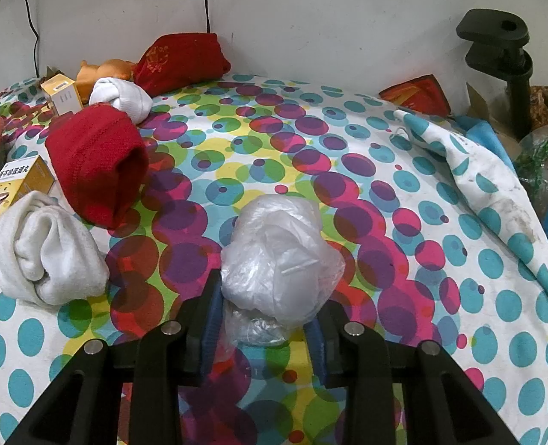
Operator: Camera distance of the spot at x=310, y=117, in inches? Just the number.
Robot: 8.9
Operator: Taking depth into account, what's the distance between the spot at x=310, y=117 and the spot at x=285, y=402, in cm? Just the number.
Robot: 21.8
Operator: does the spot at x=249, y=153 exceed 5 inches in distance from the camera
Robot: Yep.
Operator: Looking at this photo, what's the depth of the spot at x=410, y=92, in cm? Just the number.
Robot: 24.4
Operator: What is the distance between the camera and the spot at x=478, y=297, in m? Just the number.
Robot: 0.126
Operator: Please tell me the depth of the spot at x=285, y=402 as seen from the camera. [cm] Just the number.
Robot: 9.5
